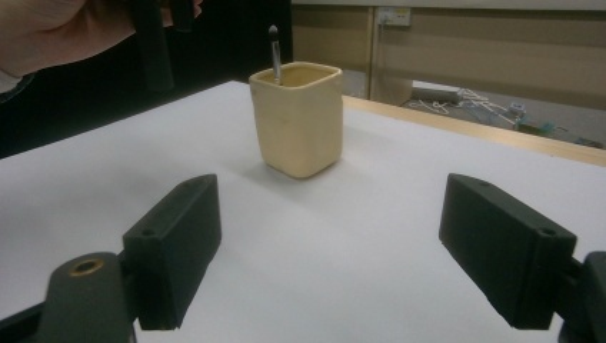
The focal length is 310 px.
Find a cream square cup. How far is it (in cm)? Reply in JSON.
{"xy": [297, 105], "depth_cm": 30.2}
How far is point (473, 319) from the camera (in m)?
0.208
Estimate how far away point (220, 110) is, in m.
0.549
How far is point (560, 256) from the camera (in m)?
0.067
